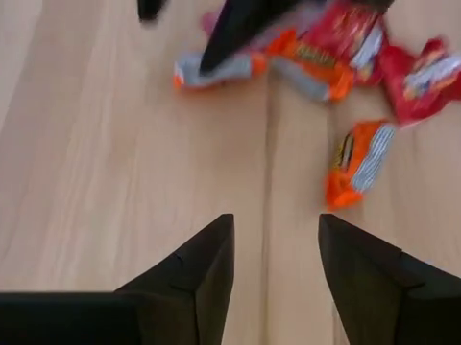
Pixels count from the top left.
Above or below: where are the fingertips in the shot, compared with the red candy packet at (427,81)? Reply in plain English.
The fingertips appear below the red candy packet at (427,81) in the shot.
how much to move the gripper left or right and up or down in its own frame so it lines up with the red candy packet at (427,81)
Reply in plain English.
Aligning the claw with the red candy packet at (427,81) in gripper coordinates takes 127 mm to the right and 42 mm up.
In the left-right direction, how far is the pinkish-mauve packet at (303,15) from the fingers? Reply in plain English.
In the left-right direction, the pinkish-mauve packet at (303,15) is displaced from the claw by 34 mm to the right.
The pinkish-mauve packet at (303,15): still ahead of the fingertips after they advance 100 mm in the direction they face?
Yes
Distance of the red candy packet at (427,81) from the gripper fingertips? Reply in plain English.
Measured from the fingertips, the red candy packet at (427,81) is 206 mm away.
